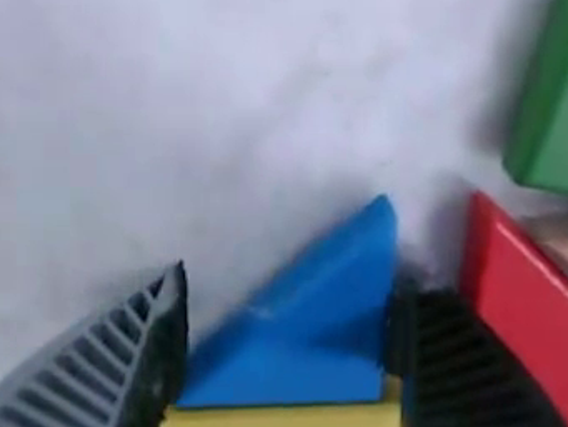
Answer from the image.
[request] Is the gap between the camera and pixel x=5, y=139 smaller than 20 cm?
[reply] yes
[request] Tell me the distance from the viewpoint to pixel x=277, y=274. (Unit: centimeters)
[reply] around 11.7 cm
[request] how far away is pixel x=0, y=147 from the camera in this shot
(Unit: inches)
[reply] around 4.1 in
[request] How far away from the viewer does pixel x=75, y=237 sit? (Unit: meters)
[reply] around 0.112 m
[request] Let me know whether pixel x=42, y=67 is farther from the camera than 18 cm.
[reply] no
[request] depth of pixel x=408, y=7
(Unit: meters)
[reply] around 0.097 m
